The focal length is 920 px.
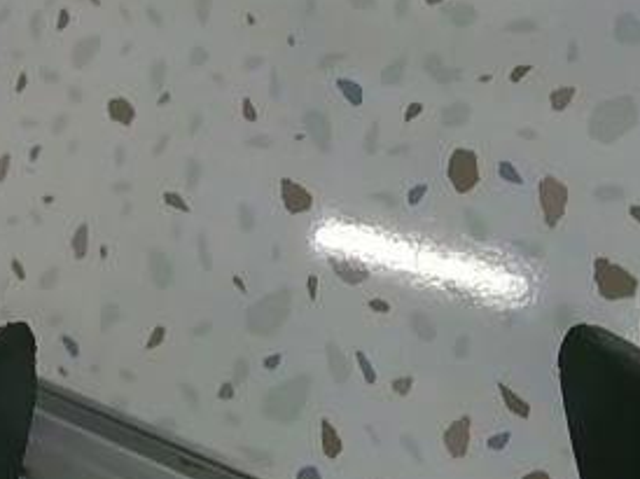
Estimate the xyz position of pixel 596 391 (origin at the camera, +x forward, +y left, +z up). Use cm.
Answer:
(13.2, -3.9, -2.2)

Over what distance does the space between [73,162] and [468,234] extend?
234 millimetres

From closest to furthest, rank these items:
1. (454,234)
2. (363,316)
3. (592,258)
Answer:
1. (592,258)
2. (454,234)
3. (363,316)

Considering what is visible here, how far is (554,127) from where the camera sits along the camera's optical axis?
0.38m

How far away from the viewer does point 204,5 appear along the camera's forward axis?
0.45 metres

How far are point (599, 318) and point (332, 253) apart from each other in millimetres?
126

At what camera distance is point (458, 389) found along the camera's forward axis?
1.351 feet

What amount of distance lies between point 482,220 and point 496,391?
2.95 inches

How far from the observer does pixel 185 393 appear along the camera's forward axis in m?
0.49

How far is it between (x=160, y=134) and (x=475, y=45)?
0.18 meters

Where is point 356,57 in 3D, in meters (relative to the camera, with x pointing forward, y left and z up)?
(0.416, -0.016, 0.083)

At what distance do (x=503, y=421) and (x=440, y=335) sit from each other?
0.05 meters

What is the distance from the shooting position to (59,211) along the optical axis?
20.59 inches

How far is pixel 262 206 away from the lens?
17.81 inches

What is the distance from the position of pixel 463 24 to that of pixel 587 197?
0.09 m

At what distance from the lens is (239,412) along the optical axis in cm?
47.6

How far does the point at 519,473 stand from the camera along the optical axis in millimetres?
403

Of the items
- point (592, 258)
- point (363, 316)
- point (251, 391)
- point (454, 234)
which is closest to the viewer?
point (592, 258)

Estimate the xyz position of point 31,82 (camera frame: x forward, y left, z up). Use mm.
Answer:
(521, 165, 89)

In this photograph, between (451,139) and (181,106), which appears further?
(181,106)

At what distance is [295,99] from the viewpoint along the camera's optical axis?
17.13 inches

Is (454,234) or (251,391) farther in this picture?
(251,391)

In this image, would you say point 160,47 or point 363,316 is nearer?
point 363,316
